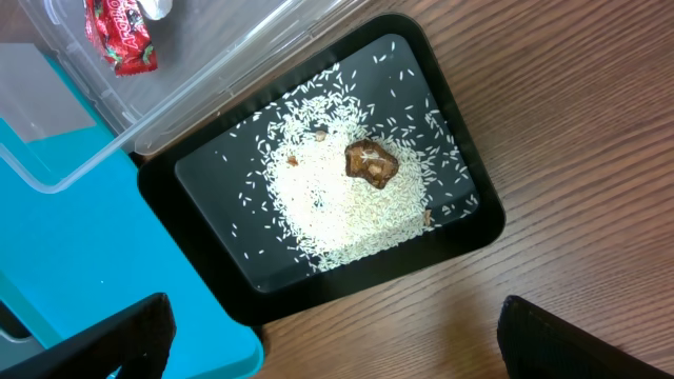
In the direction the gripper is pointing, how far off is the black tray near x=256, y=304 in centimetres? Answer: About 20.4 centimeters.
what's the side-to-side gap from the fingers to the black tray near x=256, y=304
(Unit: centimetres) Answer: 8.3 centimeters to the left.
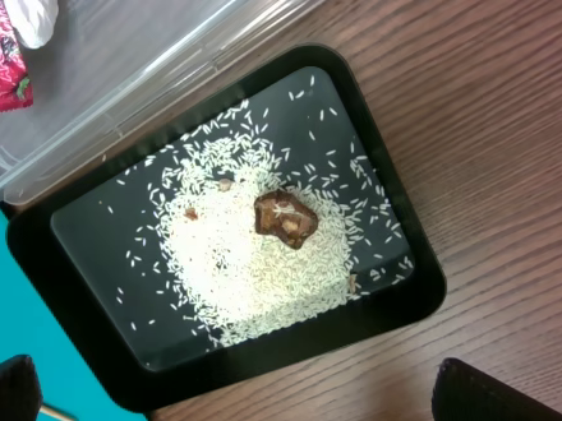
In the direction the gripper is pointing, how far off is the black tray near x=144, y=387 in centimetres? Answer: About 19.7 centimeters.
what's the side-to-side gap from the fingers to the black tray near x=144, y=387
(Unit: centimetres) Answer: 7.9 centimeters to the left.
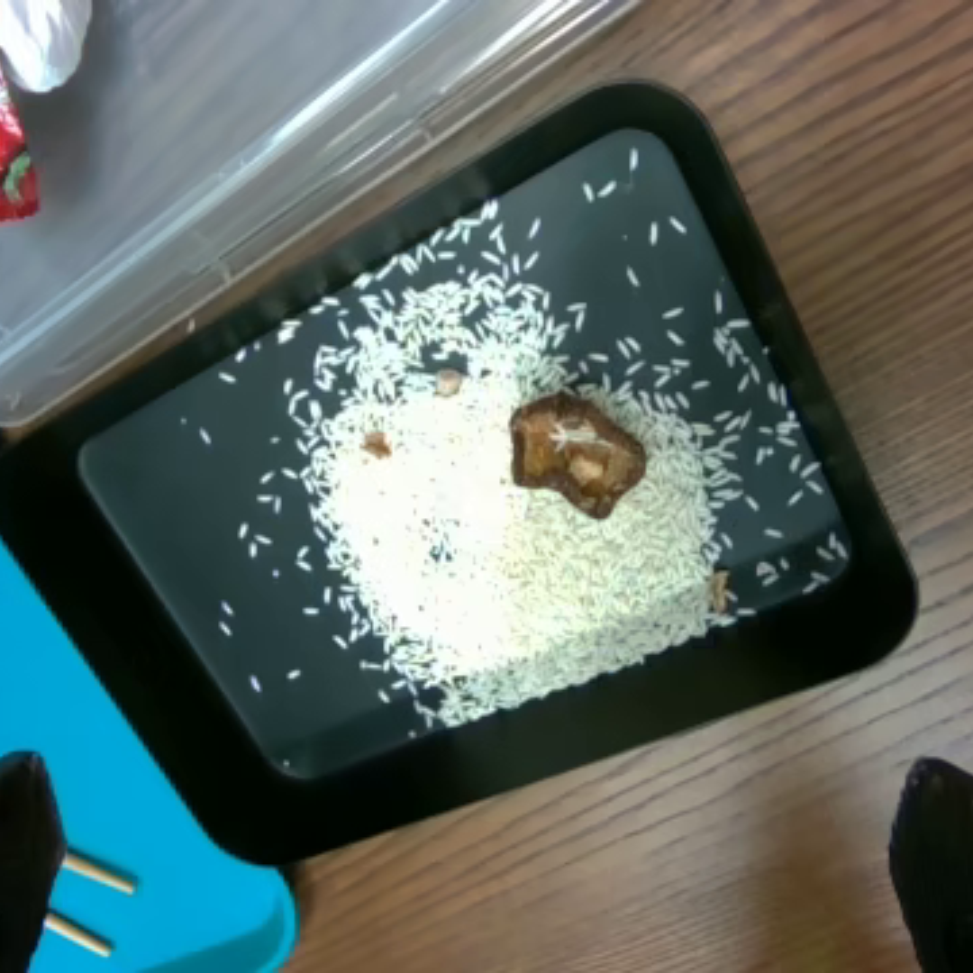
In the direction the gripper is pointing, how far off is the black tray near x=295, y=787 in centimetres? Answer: About 20.9 centimeters.
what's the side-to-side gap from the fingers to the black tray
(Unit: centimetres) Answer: 7.5 centimeters to the left.
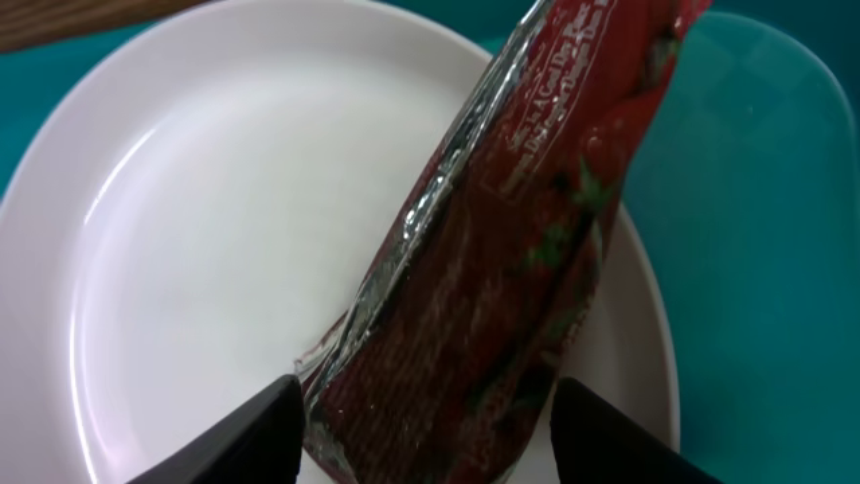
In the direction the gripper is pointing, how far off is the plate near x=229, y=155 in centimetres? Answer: About 5.4 centimeters.
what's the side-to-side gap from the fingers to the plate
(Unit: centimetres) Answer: 5.8 centimeters to the left.
